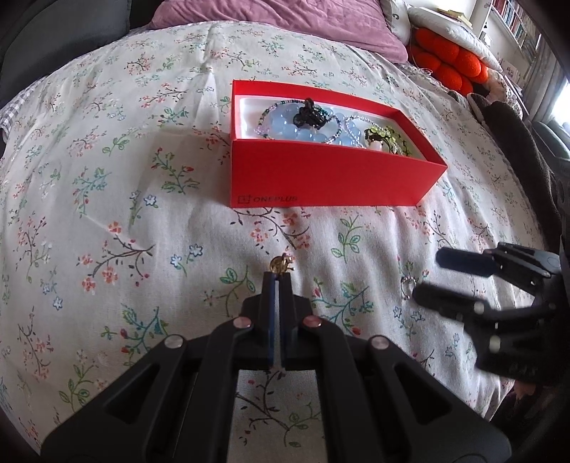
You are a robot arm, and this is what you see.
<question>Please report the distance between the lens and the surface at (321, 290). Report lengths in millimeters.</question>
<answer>It's about 133 mm away.</answer>
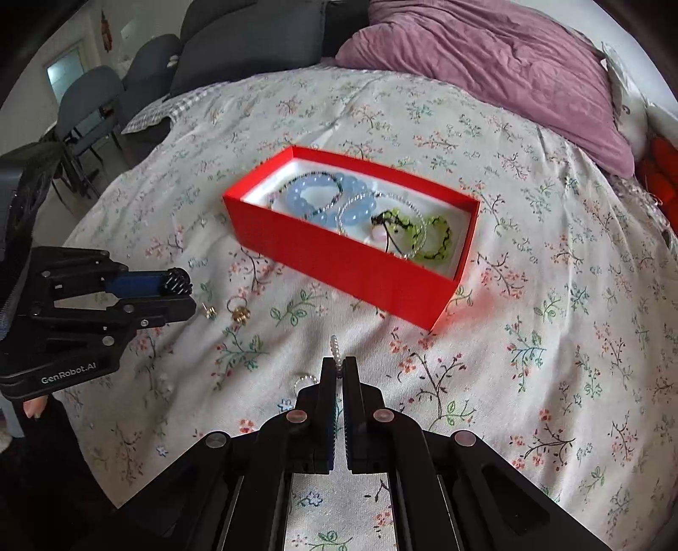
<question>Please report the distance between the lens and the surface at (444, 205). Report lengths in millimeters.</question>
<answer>It's about 185 mm away.</answer>
